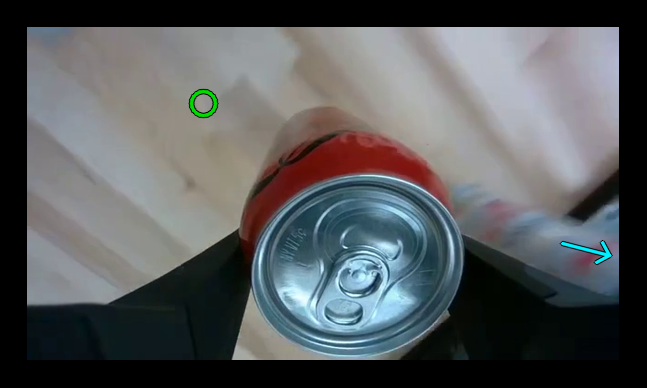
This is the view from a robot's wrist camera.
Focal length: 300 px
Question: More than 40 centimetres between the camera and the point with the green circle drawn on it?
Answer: no

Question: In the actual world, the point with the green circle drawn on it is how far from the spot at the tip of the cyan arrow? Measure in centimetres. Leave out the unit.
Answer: 26.1

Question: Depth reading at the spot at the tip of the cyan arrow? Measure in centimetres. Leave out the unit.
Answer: 13.8

